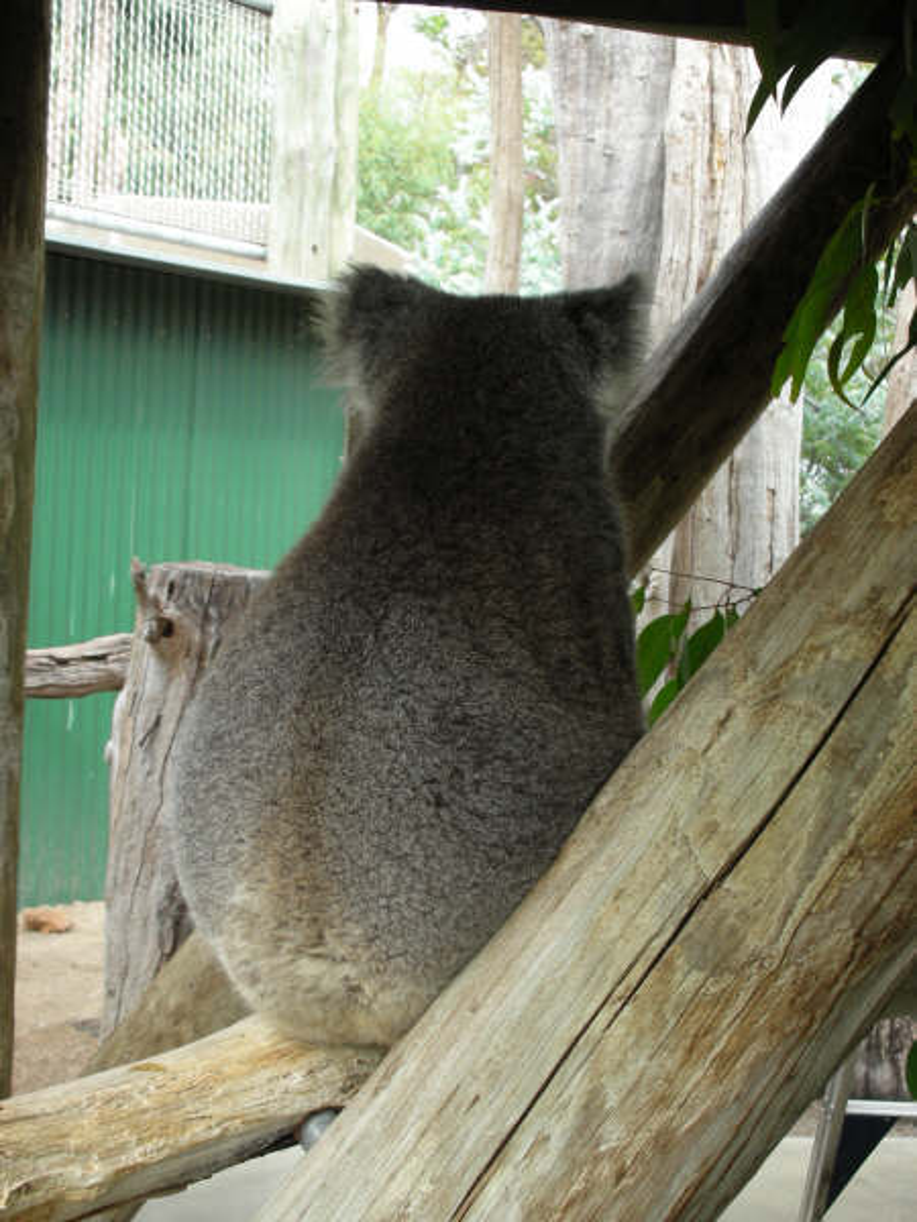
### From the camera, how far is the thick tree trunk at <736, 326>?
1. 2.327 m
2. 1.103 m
1

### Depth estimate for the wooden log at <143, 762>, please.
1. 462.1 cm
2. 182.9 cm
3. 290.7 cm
3

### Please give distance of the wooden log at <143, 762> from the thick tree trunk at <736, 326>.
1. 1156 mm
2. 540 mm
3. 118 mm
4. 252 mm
1

